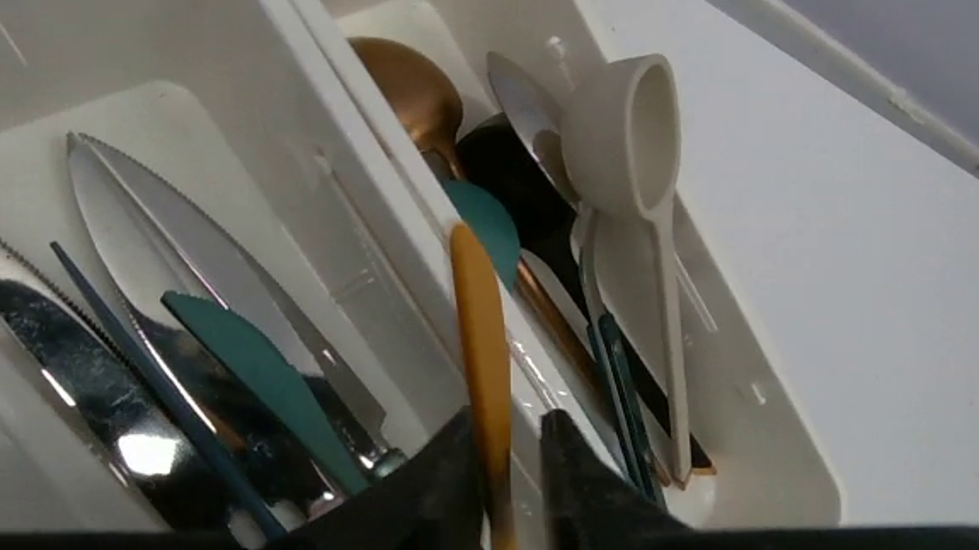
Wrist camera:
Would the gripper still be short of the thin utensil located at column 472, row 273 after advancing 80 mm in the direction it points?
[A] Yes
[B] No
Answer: B
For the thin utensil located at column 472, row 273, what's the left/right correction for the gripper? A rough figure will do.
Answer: left: 9 mm
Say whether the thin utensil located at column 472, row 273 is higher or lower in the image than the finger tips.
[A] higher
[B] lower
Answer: A
